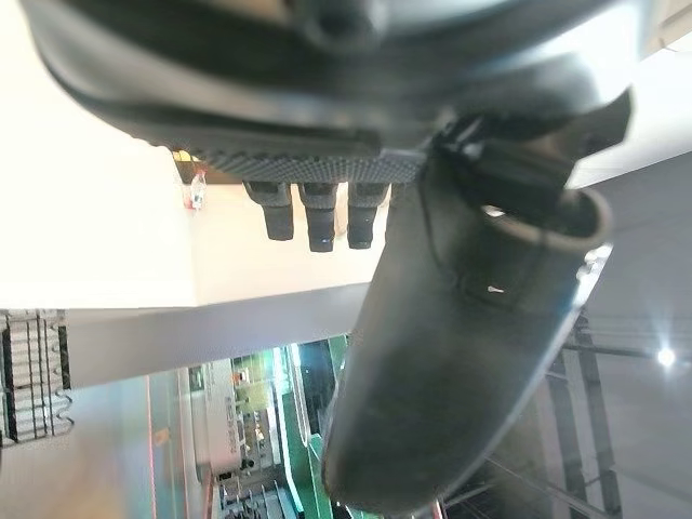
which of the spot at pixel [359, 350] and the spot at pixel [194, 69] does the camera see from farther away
spot at pixel [359, 350]

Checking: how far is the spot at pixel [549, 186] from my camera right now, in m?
0.055

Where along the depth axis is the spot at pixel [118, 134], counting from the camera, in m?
0.493

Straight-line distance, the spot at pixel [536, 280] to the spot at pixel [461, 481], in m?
0.057

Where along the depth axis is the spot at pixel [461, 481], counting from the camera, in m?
0.082

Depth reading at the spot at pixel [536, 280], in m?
0.057

